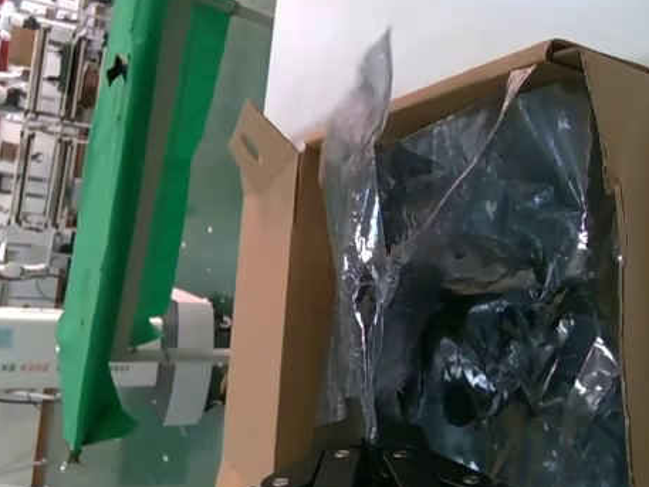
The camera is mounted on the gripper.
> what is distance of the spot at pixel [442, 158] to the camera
0.284 metres
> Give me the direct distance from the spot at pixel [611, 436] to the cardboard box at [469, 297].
0.087 metres
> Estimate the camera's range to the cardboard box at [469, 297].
0.275 metres
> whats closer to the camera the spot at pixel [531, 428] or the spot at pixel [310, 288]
the spot at pixel [531, 428]
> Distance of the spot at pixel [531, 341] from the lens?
0.245 metres
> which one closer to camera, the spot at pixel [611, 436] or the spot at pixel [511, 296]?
the spot at pixel [611, 436]
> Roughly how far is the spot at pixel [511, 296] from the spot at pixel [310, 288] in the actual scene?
0.157 metres
